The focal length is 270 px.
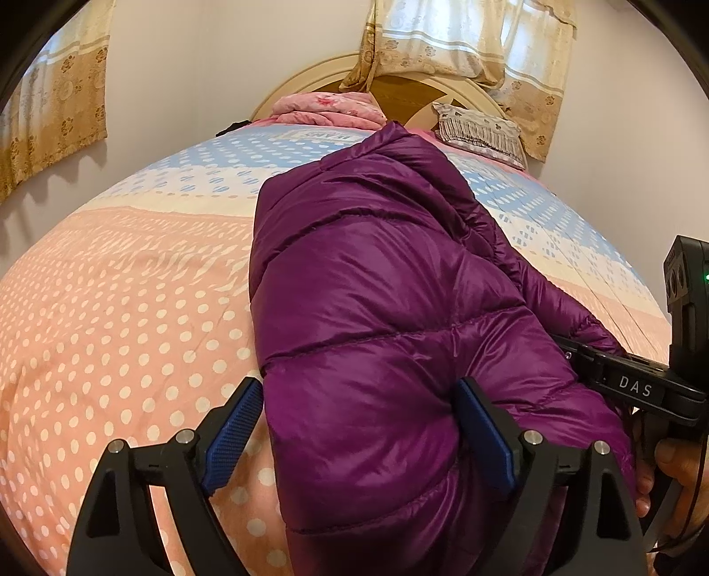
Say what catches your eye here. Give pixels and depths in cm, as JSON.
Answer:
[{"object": "folded pink blanket", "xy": [328, 107], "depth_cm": 105.6}, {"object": "round cream headboard", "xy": [310, 78], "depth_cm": 128.3}, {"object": "small pillow", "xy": [479, 129], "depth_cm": 123.8}, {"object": "big bed", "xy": [133, 319], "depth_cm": 17.0}]

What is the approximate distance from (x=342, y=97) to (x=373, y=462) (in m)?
1.505

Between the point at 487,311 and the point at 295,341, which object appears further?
the point at 487,311

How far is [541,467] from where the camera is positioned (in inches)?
2.10

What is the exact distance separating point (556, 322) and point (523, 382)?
0.289ft

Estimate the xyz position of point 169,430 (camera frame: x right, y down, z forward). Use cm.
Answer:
(-11.0, 7.2, 11.9)

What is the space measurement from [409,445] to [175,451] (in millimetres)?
77

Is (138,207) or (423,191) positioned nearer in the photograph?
(423,191)

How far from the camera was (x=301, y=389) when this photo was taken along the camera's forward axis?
0.308 feet

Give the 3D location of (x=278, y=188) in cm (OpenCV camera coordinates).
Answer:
(-5.3, -7.8, 16.6)

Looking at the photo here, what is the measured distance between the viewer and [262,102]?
4.612 ft

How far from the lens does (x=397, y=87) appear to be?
1280 mm

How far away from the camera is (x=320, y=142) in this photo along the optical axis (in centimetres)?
74.0

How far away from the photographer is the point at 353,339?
4.03 inches

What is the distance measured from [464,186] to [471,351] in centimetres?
11.8

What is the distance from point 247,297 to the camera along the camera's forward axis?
0.692 feet

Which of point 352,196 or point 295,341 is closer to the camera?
point 295,341

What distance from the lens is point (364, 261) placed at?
0.116m
